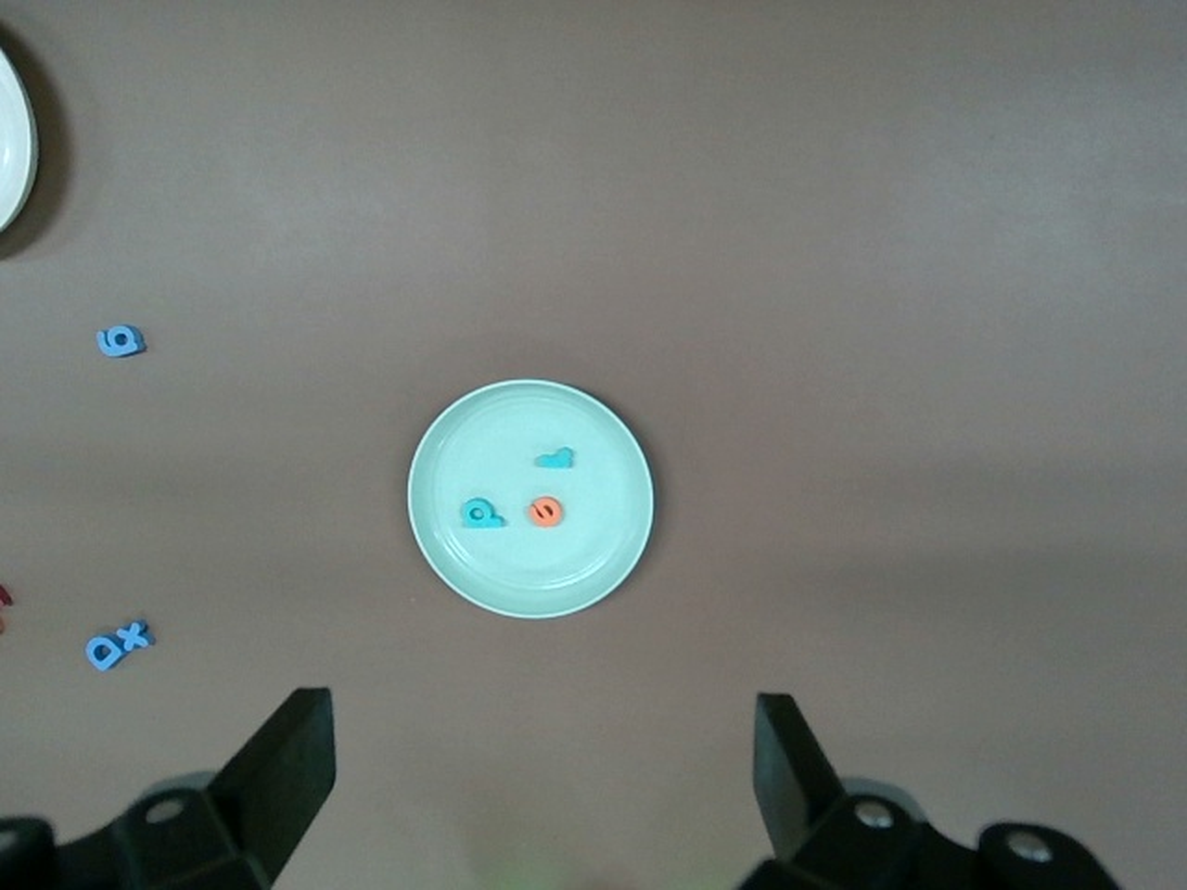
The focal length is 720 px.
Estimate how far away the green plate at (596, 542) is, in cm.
58.0
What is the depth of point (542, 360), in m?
0.58
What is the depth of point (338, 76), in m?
0.55
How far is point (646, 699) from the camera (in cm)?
63.0
